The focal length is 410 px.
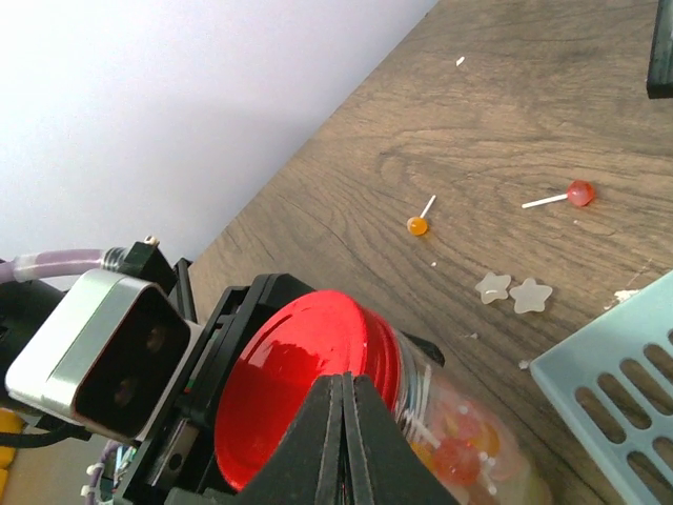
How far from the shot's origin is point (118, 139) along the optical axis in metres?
0.570

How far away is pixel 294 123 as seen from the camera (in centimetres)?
66.2

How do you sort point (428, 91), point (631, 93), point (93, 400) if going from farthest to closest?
point (428, 91) → point (631, 93) → point (93, 400)

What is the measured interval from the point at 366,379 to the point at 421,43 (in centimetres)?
58.2

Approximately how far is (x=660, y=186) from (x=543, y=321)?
3.78 inches

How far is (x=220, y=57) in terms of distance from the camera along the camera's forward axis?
1.922 feet

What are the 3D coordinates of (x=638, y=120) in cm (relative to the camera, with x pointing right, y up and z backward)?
(18.8, 8.2, -25.1)

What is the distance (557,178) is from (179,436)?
262 millimetres

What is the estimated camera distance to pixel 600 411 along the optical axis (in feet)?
0.566

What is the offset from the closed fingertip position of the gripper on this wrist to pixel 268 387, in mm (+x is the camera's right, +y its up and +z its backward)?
(-24, -11, -43)

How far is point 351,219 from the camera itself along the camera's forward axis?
1.316 ft

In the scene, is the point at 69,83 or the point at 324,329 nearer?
the point at 324,329

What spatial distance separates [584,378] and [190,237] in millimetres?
595

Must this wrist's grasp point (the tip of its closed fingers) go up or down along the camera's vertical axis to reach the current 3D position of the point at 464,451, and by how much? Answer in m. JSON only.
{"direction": "down", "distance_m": 0.026}

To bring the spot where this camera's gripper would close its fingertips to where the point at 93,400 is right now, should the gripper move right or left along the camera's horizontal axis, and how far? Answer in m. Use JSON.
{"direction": "left", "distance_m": 0.071}

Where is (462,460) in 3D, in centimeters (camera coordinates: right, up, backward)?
(3.8, -6.2, -12.2)

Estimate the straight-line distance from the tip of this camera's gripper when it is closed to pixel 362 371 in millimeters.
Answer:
17

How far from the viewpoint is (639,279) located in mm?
196

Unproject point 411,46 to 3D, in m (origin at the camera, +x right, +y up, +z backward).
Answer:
(0.110, 0.293, -0.581)

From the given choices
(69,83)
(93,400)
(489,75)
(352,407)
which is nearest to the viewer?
(352,407)

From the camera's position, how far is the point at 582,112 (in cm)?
28.7

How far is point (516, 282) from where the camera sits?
24.0cm

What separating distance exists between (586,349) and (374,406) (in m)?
0.144

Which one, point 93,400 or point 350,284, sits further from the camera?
point 350,284

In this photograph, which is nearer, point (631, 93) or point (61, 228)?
point (631, 93)

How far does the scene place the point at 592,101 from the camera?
28.6 centimetres

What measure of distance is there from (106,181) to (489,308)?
1.822ft
